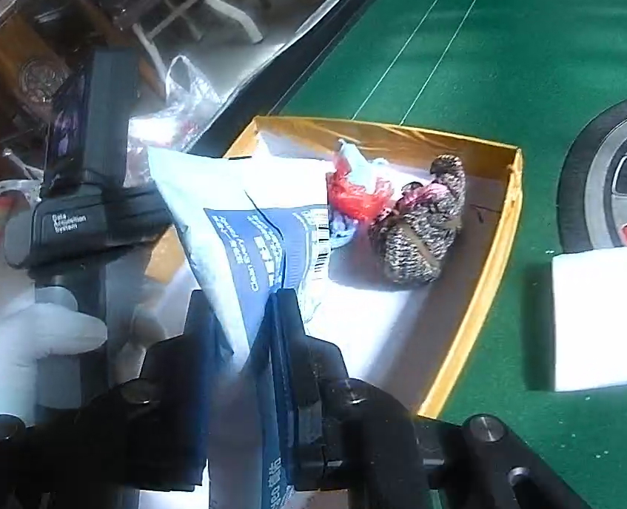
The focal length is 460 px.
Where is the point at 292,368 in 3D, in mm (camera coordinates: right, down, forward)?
(-4, 24, 94)

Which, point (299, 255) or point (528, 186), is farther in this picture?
point (528, 186)

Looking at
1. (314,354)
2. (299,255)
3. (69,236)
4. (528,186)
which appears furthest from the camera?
(528,186)

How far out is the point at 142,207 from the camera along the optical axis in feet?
0.622

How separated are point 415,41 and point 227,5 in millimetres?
1941

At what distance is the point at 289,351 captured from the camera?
0.325 feet

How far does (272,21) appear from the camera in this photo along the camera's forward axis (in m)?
2.187

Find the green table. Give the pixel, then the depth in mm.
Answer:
(528, 45), 352 mm

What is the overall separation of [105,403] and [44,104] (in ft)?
2.737

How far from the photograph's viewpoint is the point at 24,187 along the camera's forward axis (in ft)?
2.220

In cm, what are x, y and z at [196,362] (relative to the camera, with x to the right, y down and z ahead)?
(-2.3, 2.3, 9.1)

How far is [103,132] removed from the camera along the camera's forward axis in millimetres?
183

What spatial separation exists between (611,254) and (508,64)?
0.208 meters

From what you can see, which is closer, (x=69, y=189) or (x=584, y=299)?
(x=69, y=189)

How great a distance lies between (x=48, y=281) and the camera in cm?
19.0

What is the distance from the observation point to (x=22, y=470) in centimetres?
6.0

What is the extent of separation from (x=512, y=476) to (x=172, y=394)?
64 mm

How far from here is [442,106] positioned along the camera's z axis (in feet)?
1.153
